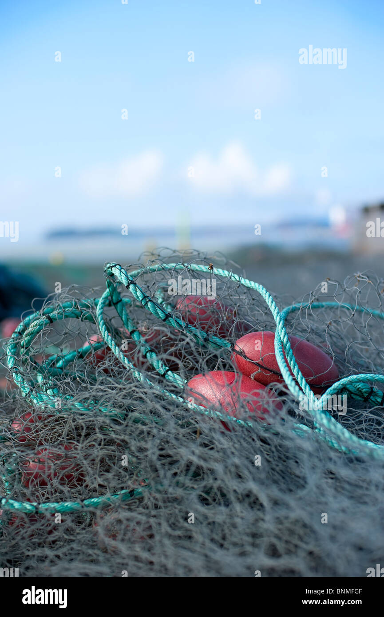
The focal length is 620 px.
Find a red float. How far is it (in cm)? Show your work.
Pixel: (270, 368)
Endpoints: (235, 349), (338, 374)
Size in pixels = sqrt((338 - 235)**2 + (374 - 349)**2) = 106 px
Actual size ~ 12.5 cm
Depth = focal length * actual size / size in pixels = 620 * 12.5 / 106 = 73.1 cm
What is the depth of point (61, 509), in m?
0.626
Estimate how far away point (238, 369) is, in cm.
72.3
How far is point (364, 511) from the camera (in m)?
0.555
